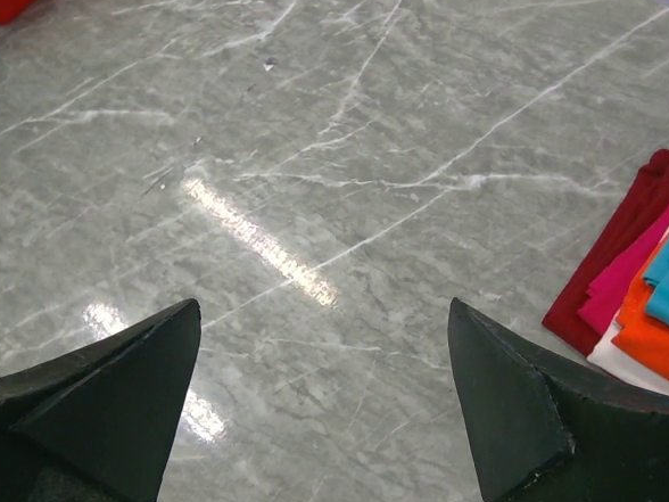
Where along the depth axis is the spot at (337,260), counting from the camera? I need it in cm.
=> About 37.9 cm
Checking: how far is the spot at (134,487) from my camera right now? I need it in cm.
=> About 10.2 cm
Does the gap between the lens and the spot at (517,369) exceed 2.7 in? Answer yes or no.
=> Yes
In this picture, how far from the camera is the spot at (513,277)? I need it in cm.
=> About 36.2 cm
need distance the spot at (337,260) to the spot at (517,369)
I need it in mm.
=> About 291 mm
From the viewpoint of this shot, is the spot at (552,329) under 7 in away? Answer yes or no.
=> No
